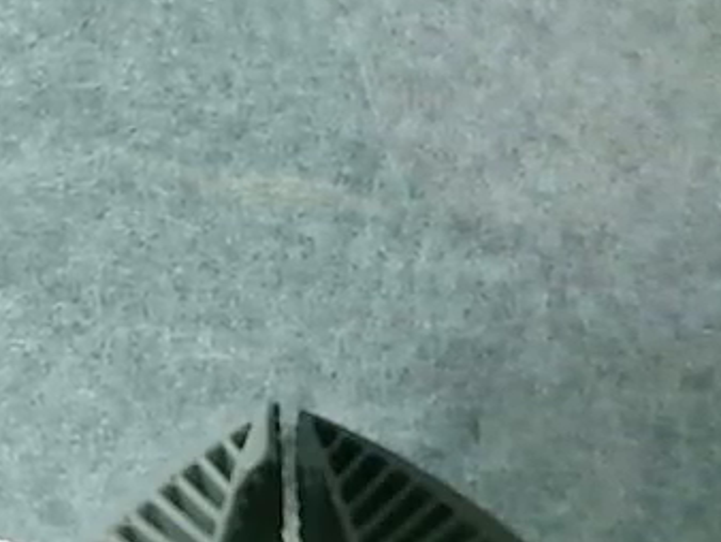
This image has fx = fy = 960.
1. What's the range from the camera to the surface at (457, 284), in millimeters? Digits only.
184
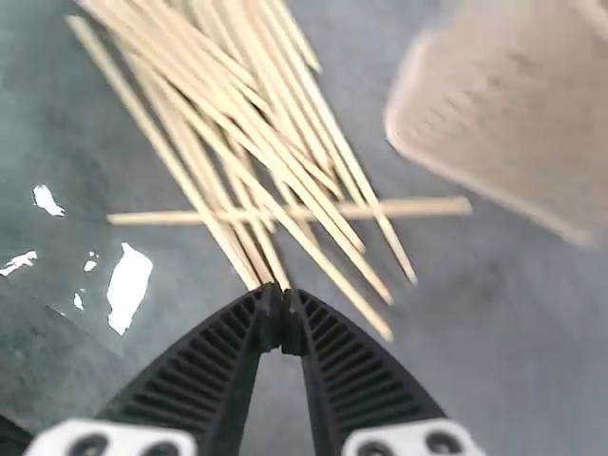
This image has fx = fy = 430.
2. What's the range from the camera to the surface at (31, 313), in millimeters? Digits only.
230
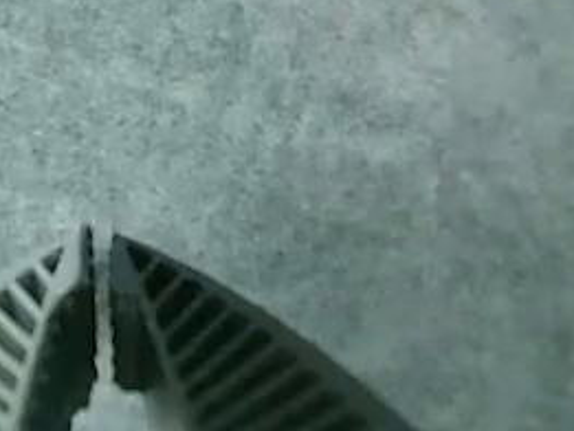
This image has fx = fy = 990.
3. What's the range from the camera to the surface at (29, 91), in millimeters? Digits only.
177
